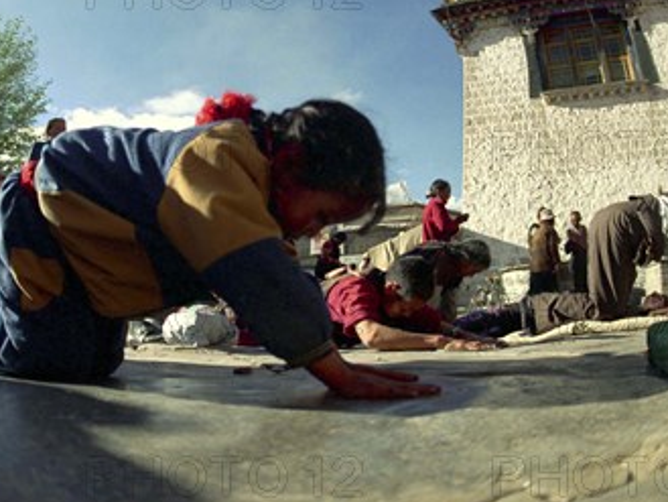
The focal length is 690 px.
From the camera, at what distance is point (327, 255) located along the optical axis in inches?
283

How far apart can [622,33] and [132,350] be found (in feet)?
51.7

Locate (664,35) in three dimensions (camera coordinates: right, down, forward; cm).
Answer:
(768, -505, 1650)

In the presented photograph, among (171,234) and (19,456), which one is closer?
(19,456)

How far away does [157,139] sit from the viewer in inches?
67.5

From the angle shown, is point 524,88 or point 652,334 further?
point 524,88

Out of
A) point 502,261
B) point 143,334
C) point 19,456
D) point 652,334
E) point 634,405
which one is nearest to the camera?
point 19,456

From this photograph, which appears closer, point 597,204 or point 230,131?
point 230,131

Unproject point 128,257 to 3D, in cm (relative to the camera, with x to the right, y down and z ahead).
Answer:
(-54, 2, 180)

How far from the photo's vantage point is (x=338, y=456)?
1.18 m

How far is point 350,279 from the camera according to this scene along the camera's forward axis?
12.3 ft

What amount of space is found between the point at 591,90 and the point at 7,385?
16.5 metres

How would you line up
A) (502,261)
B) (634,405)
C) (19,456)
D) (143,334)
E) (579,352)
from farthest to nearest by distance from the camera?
1. (502,261)
2. (143,334)
3. (579,352)
4. (634,405)
5. (19,456)

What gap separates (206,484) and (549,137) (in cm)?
1621

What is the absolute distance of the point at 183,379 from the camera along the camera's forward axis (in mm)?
2231

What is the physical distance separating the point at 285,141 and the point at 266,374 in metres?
0.94

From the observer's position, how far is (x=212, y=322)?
511cm

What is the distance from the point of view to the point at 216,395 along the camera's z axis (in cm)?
179

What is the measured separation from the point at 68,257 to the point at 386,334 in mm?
2001

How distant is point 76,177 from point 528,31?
16.6m

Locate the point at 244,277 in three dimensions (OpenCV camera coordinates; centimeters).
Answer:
(-19, 6, 148)

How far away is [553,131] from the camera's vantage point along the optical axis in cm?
1615

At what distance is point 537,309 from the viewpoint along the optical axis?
5.84 metres
